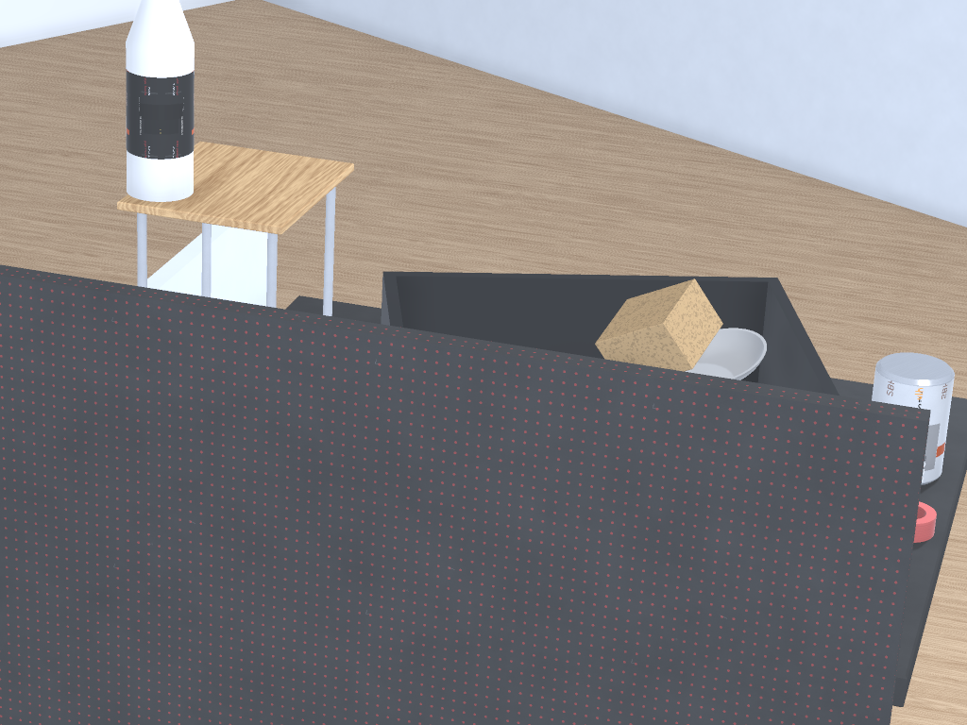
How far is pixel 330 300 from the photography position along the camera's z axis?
7.971 feet

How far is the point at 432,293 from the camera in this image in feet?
8.32

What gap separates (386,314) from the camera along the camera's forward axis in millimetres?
2463

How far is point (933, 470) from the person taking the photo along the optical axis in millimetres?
2415

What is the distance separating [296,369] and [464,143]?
147.64 inches

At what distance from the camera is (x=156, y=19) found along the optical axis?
2.21 m

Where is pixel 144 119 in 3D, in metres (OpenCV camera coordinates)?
(-0.298, -0.214, 2.240)

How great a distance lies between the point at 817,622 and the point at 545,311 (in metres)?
0.85

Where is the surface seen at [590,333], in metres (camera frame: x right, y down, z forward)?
(0.108, -0.029, 2.569)

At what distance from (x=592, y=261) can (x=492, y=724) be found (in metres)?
3.07

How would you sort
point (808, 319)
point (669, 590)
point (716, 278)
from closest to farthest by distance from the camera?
point (669, 590) < point (716, 278) < point (808, 319)

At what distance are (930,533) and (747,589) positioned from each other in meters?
0.60

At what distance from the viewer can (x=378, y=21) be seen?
623.0 cm

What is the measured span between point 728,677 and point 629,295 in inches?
32.27

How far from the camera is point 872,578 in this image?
5.676 ft

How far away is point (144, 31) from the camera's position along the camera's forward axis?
2215 millimetres

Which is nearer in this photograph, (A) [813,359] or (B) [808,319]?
(A) [813,359]

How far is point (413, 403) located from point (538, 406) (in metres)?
0.09

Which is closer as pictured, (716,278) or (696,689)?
(696,689)

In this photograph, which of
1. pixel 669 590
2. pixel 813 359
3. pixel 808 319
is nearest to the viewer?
pixel 669 590

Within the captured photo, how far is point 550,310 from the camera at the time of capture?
8.382 feet

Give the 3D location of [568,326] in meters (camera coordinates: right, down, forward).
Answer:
(0.086, -0.037, 2.563)
